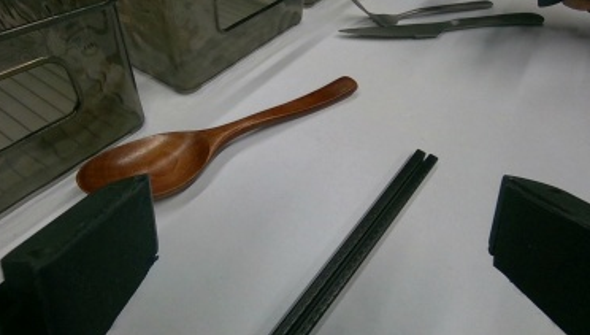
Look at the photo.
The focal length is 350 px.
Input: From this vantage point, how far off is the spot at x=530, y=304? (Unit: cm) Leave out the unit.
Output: 15.8
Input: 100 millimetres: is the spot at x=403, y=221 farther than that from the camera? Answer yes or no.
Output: Yes.
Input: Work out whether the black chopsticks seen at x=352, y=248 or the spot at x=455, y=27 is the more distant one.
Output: spot at x=455, y=27
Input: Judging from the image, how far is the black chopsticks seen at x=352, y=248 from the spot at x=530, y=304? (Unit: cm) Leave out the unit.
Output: 8.4
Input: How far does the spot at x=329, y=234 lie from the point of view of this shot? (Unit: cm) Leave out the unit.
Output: 17.4
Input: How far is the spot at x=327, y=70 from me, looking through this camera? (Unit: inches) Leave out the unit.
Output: 10.6
